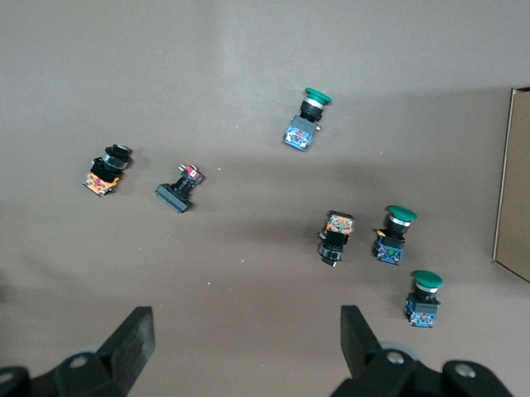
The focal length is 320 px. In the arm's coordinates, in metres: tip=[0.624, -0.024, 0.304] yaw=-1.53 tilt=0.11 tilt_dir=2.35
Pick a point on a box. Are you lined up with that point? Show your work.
Box: pixel (512, 231)
Where the gripper would land: (275, 199)
Error right in the image ≈ 0.319 m
Error up in the image ≈ -0.038 m
Image right, in the arm's axes = (cos(yaw), sin(yaw)) = (cos(-1.53), sin(-1.53)) = (0.041, -0.999)
Image up, in the arm's axes = (-sin(yaw), cos(yaw)) = (0.999, 0.041)
Move = error right × image right + error up × image up = 0.319 × (0.041, -0.999) + (-0.038) × (0.999, 0.041) = (-0.025, -0.320) m
Goal = tip + move = (0.624, -0.024) + (-0.025, -0.320) = (0.599, -0.344) m
Length of the move = √((-0.025)² + (-0.320)²) = 0.321 m
Lined up (within 0.02 m)? 0.321 ≥ 0.02, so no
